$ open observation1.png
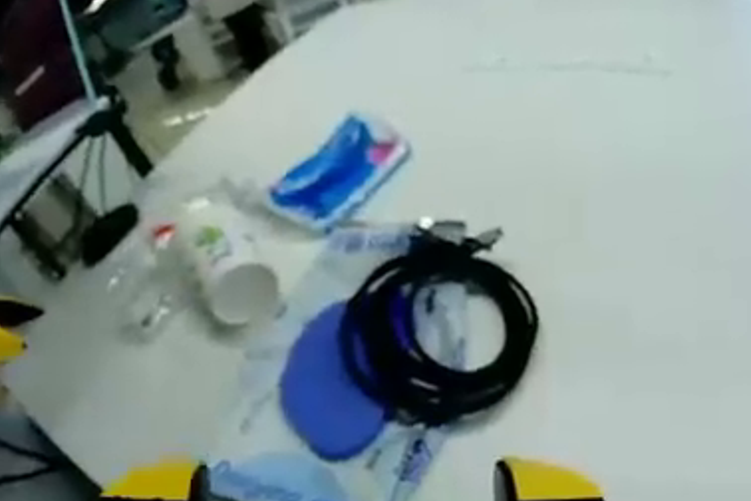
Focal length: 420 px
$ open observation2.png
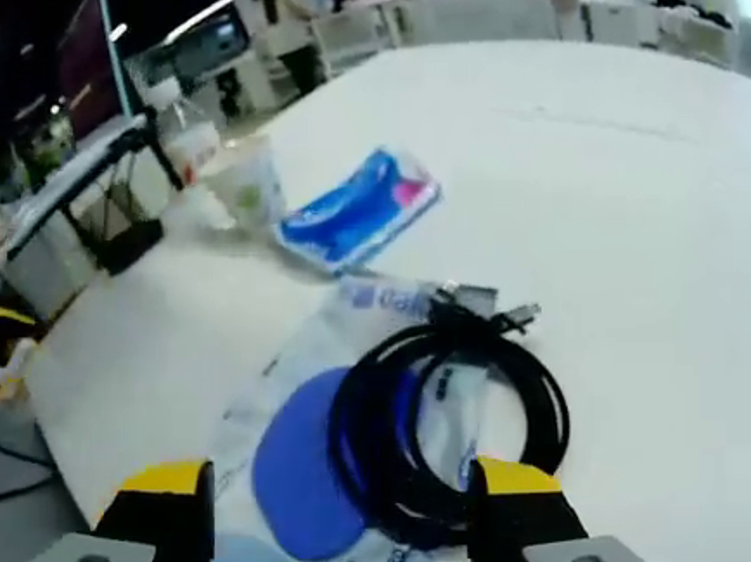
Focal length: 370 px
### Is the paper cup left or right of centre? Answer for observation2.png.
left

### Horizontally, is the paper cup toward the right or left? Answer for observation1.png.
left

